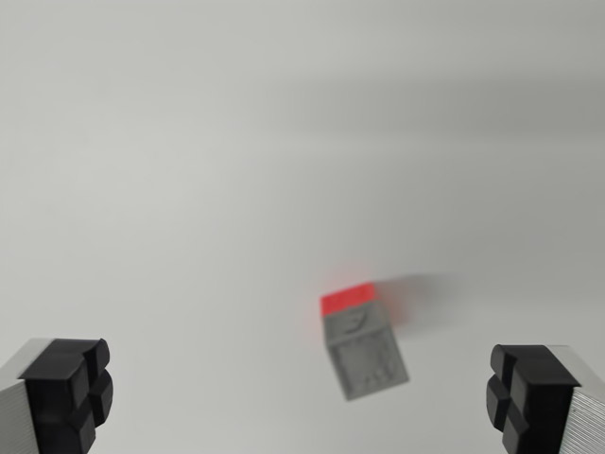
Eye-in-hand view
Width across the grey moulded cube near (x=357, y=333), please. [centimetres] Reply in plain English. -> Width-wise, the grey moulded cube near (x=357, y=333) comes in at 5.3 cm.
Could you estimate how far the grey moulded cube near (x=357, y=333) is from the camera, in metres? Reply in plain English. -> The distance from the camera to the grey moulded cube near (x=357, y=333) is 0.378 m.
